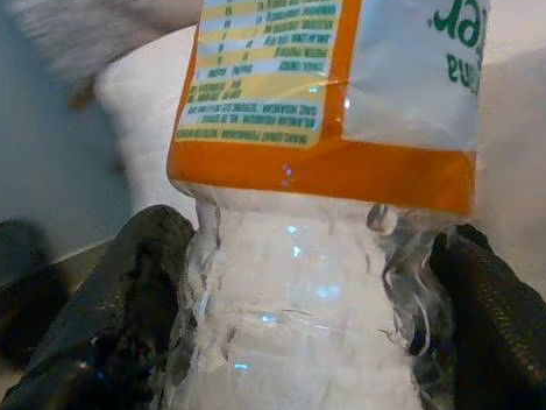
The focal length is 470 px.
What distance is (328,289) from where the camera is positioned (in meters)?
0.068

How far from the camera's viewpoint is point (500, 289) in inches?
2.80

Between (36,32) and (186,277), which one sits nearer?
(186,277)

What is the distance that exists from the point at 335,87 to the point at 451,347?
1.72 inches

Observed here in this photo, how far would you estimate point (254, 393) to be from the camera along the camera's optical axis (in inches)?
2.71

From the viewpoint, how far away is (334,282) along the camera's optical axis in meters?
0.068

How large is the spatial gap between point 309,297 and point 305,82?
0.030 meters

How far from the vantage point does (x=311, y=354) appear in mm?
68

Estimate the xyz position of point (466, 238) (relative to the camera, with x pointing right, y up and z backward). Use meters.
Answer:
(0.034, -0.006, -0.084)

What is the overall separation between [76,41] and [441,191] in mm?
732

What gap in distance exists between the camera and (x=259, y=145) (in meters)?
0.065

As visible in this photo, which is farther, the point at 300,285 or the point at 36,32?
the point at 36,32

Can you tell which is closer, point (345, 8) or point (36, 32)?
point (345, 8)

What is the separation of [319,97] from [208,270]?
1.25 inches

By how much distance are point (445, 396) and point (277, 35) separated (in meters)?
0.059

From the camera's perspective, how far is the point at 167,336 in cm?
7.3

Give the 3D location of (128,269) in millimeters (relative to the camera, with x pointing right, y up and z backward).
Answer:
(-22, -10, -72)

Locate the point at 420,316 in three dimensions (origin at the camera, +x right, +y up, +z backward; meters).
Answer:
(0.022, -0.016, -0.071)

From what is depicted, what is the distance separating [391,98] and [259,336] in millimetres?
39

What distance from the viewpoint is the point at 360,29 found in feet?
0.206

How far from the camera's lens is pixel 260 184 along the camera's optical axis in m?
0.065
